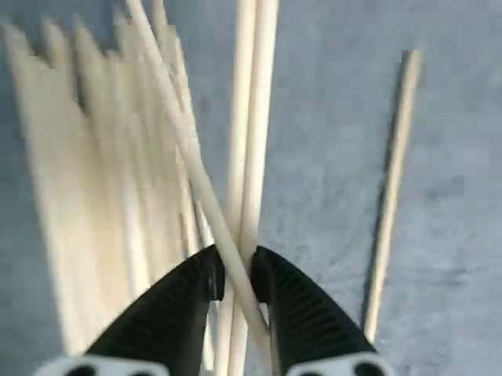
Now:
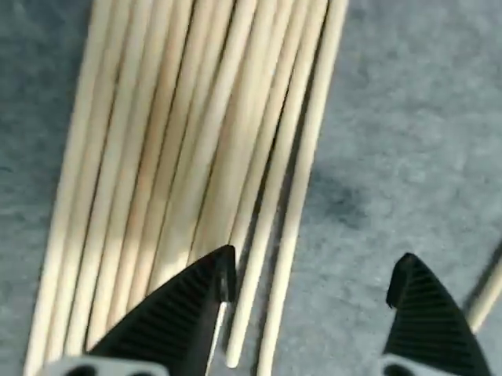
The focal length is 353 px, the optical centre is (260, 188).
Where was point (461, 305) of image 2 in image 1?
[363, 279]
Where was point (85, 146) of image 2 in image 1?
[71, 256]
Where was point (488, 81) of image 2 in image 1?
[313, 125]
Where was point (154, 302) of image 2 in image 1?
on the gripper
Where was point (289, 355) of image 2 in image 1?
[250, 350]
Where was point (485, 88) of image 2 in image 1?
[313, 130]
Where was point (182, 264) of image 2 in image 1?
hidden
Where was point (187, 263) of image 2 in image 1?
hidden
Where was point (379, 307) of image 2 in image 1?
hidden
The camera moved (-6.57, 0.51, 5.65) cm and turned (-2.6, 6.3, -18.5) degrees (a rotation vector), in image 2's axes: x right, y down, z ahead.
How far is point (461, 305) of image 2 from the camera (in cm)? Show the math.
Match in image 1: (363, 279)
Lens distortion: small
Corrected for the turn = (363, 279) rotated by (2.6, -6.3, 18.5) degrees = (291, 282)
Parallax in x = 291 - 461 = -170 px
Pixels from centre = 291 - 260 = 31 px
Depth = (focal length * move right - pixels from centre * move ahead) / parallax = (353 * (-6.57) - 31 * 5.65) / (-170) = (-2319.21 - 175.15) / (-170) = -2494.36 / (-170) = 14.7 cm
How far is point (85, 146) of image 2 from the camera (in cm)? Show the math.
Match in image 1: (71, 256)
Lens distortion: small
Corrected for the turn = (71, 256) rotated by (2.6, -6.3, 18.5) degrees = (9, 170)
Parallax in x = 9 - 85 = -76 px
Pixels from centre = 9 - 260 = -251 px
Depth = (focal length * move right - pixels from centre * move ahead) / parallax = (353 * (-6.57) - (-251) * 5.65) / (-76) = (-2319.21 - (-1418.15)) / (-76) = -901.06 / (-76) = 11.9 cm
